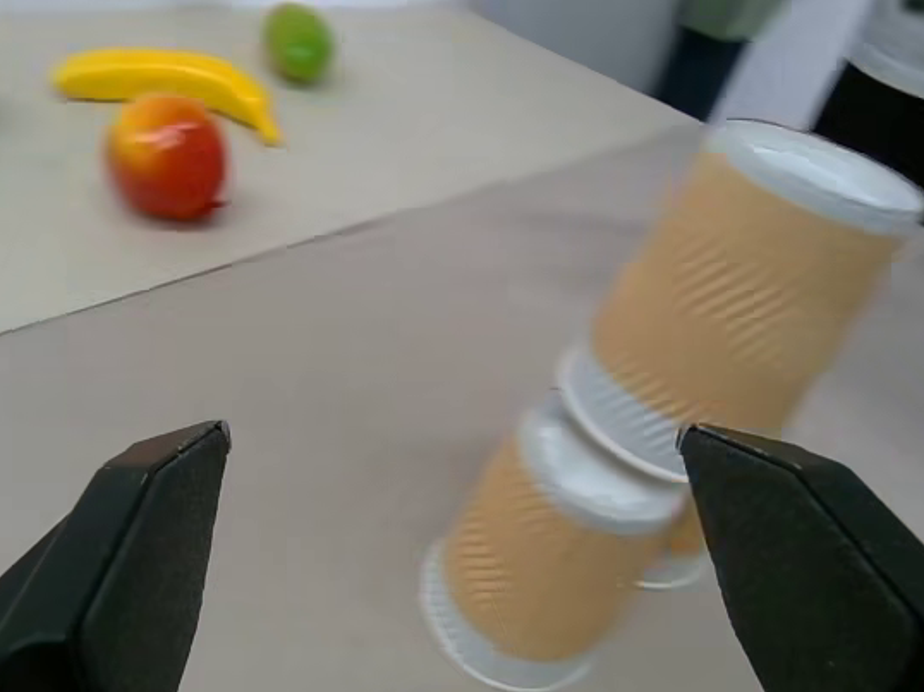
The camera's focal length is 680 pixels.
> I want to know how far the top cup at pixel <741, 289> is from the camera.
0.161m.
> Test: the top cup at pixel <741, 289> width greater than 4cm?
Yes.
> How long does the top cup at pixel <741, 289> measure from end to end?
0.093m.
